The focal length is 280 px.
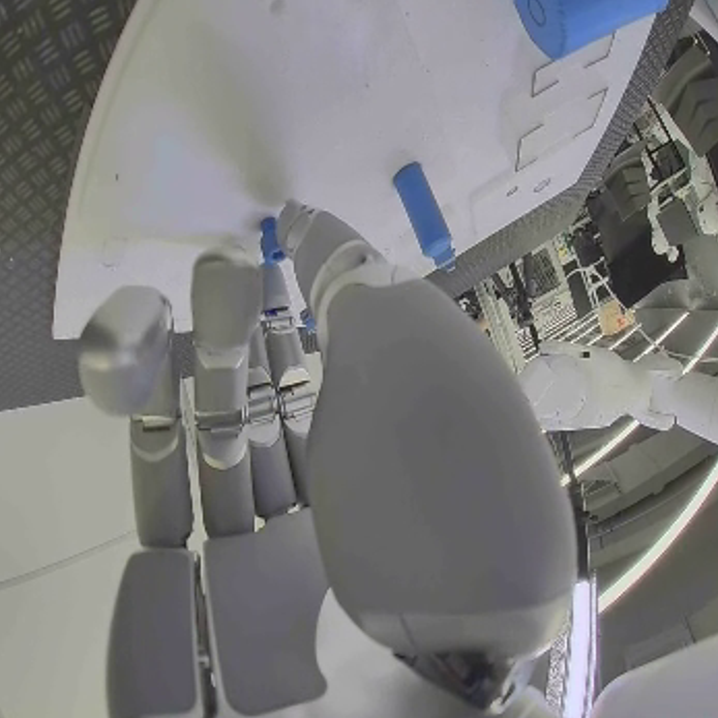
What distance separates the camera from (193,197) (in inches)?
3.92

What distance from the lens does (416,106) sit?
0.106 metres

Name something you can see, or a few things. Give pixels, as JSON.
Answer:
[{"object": "small blue peg", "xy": [272, 238]}]

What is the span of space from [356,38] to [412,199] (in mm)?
66

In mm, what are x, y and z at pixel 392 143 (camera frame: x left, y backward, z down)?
(-17, -123, -86)

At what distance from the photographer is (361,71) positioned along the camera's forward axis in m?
0.081

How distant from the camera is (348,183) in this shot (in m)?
0.138

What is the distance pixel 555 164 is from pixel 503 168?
8.0cm

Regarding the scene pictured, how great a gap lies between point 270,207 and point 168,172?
0.055 meters

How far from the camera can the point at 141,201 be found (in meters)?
0.085

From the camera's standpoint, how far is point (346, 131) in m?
0.106

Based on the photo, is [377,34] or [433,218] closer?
[377,34]

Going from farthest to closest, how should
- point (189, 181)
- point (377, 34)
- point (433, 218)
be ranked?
1. point (433, 218)
2. point (189, 181)
3. point (377, 34)

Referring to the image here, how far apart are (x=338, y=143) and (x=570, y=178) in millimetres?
321

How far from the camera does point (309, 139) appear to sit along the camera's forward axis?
102mm

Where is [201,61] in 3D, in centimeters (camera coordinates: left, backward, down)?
(4.6, -5.5, -7.0)

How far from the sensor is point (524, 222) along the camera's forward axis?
349 mm

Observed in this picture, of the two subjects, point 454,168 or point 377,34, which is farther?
point 454,168
